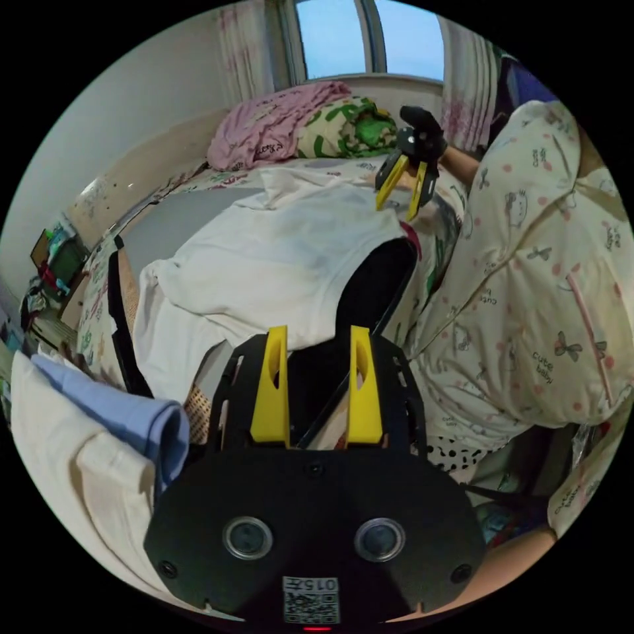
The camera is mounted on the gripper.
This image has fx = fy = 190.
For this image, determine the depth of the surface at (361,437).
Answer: 6.1 cm
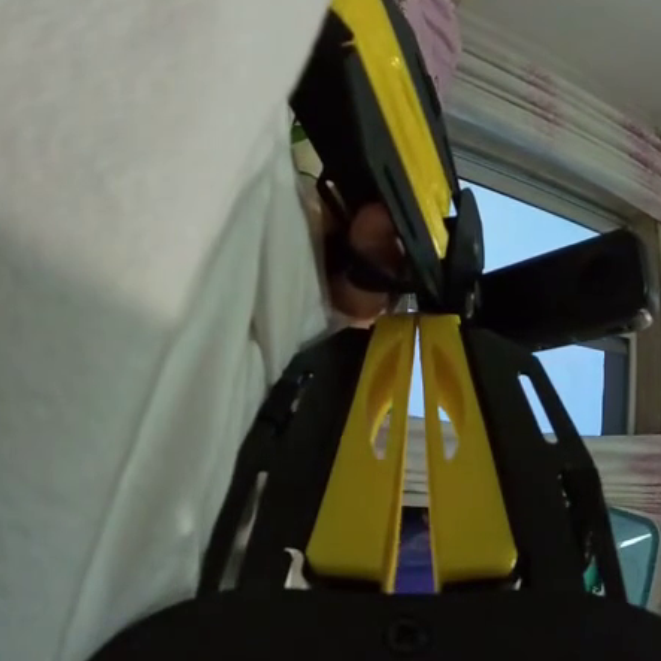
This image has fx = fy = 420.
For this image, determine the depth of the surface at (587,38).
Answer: 234.4 cm
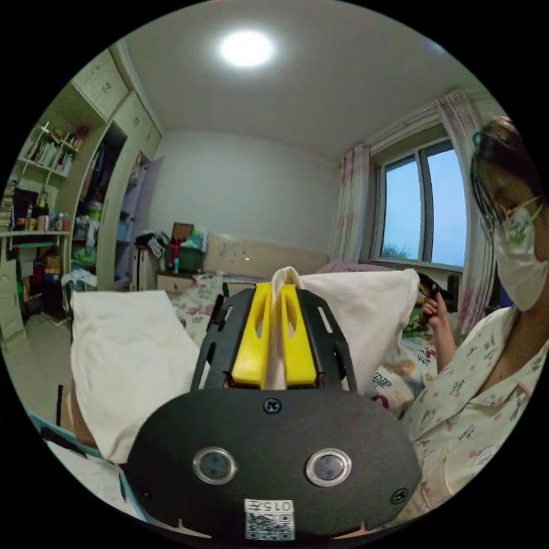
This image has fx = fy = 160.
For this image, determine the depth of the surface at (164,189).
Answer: 202.5 cm
